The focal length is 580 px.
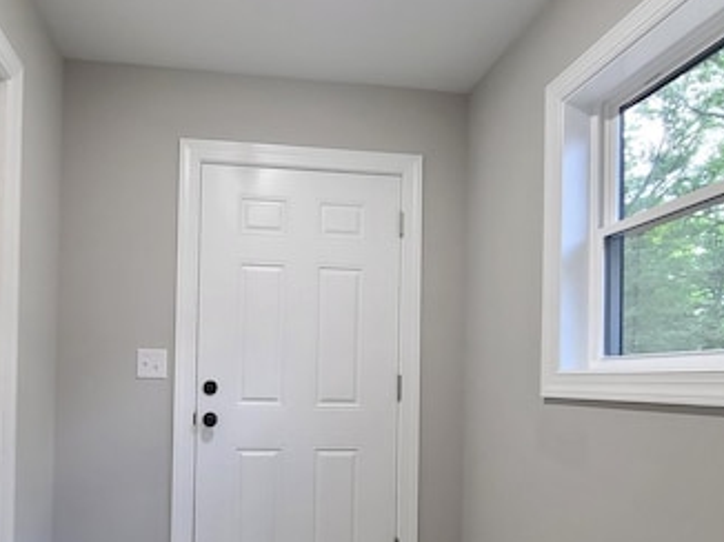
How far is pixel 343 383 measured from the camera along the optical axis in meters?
2.54

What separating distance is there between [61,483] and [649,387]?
213 centimetres

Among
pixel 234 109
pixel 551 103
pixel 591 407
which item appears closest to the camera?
pixel 591 407

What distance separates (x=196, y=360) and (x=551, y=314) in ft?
4.60

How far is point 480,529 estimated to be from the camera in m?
2.36

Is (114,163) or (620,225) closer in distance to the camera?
(620,225)

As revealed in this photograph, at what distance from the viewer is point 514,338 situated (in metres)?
2.30

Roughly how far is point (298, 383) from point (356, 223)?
0.76 m

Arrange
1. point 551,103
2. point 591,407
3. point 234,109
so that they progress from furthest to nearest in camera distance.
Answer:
1. point 234,109
2. point 551,103
3. point 591,407

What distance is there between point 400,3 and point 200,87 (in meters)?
0.90

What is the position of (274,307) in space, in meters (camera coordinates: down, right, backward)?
(0.18, -0.40, -2.52)

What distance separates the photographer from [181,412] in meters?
2.33

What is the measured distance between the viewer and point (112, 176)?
7.99 ft

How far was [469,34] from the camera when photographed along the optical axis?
8.05 feet

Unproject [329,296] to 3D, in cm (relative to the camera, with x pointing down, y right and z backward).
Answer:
(13, -16, -260)

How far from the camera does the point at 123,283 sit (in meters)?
2.37

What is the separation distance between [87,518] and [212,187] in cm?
149

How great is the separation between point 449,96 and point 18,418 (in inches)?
88.9

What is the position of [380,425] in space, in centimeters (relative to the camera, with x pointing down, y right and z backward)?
(70, 7, -255)

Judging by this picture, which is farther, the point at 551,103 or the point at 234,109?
the point at 234,109

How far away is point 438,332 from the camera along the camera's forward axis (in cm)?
268

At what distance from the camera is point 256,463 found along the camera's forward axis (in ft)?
7.83

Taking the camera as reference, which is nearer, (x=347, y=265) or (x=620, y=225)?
(x=620, y=225)
